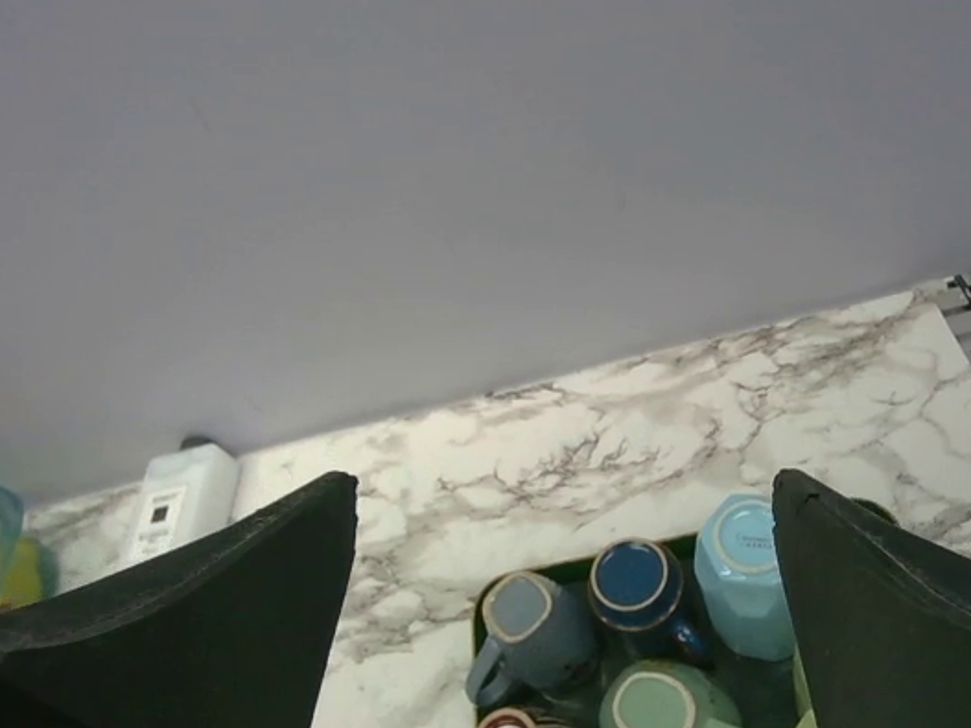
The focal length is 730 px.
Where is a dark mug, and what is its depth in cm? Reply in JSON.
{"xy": [636, 579], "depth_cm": 45.9}
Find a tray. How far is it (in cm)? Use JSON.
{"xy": [760, 686], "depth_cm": 48.2}
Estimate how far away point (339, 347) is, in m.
0.630
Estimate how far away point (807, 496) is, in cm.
12.5
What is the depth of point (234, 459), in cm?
72.3
